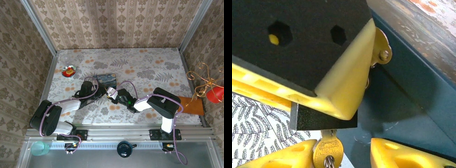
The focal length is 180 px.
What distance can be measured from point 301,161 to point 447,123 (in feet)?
0.188

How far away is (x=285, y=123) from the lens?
0.481 ft

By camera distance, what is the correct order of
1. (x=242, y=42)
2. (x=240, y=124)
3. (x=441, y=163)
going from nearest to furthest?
1. (x=242, y=42)
2. (x=441, y=163)
3. (x=240, y=124)

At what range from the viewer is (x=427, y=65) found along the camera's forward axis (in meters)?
0.069

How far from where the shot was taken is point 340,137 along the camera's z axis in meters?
0.138

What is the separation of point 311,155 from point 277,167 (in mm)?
14

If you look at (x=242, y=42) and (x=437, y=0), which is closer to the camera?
(x=242, y=42)

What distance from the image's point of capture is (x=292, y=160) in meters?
0.070

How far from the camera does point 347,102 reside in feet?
0.209

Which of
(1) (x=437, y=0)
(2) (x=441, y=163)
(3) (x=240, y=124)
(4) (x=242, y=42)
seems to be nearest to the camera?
(4) (x=242, y=42)

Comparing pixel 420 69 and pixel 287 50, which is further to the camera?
pixel 420 69

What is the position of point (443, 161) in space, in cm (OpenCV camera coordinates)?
(3.6, 2.8, 6.7)

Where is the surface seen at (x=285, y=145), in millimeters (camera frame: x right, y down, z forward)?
(-44, 47, 137)

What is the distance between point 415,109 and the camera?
0.079 metres

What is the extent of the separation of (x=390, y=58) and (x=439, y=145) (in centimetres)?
4.2

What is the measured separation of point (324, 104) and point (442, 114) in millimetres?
47

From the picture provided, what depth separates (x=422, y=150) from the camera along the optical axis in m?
0.083

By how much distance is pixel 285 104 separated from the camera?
0.072 metres

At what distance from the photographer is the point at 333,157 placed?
0.265 feet

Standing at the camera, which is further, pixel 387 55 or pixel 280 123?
pixel 280 123

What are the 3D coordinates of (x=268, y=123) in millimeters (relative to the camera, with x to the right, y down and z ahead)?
(-60, 31, 143)

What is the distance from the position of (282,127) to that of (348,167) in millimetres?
61

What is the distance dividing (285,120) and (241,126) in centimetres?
3.2
